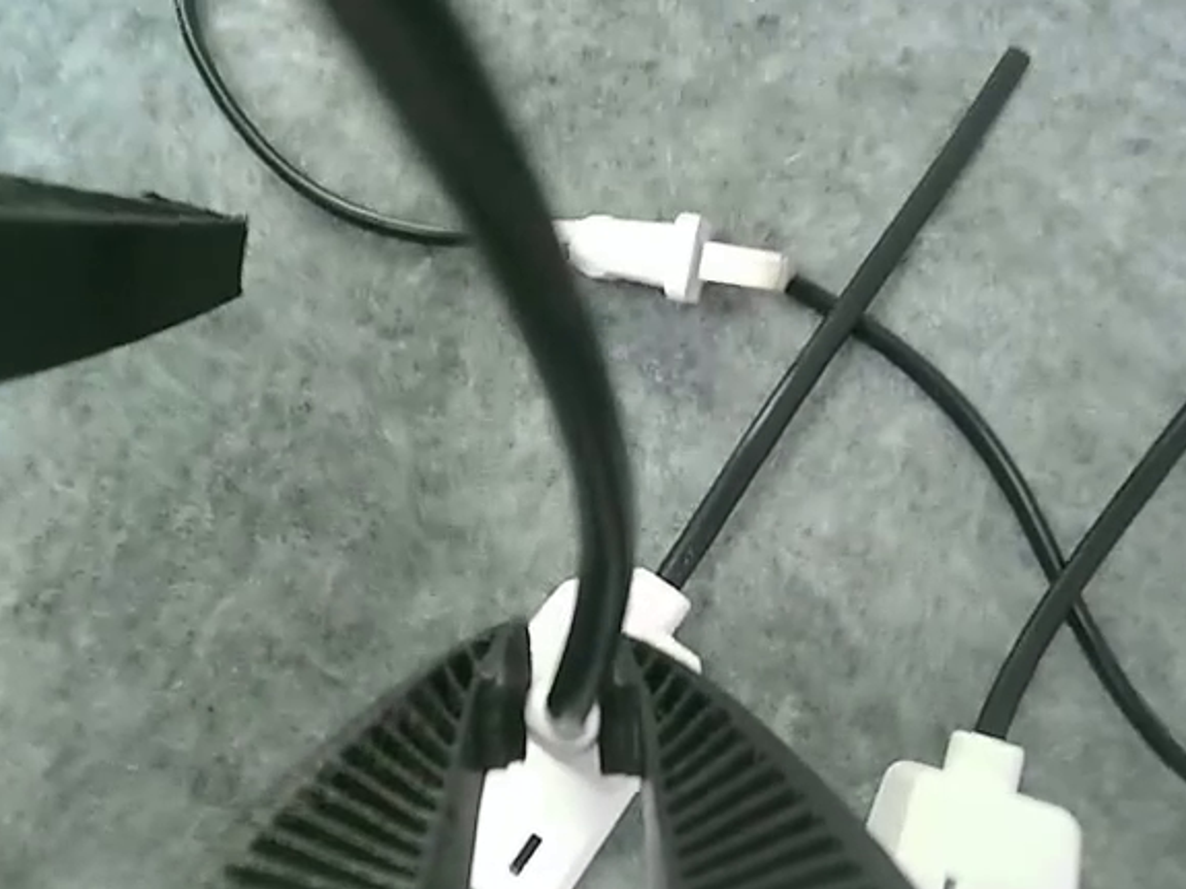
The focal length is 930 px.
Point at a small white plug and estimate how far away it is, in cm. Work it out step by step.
Location: (675, 256)
Edges: (672, 221), (674, 300)
Size in pixels = √((674 - 672)² + (300 - 221)²) = 79 px
Physical size ≈ 1.3 cm
Distance from the camera = focal length · physical size / size in pixels = 930 · 1.3 / 79 = 15.3 cm
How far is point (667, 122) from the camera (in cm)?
17.5
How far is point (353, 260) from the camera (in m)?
0.175
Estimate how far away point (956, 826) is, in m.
0.142
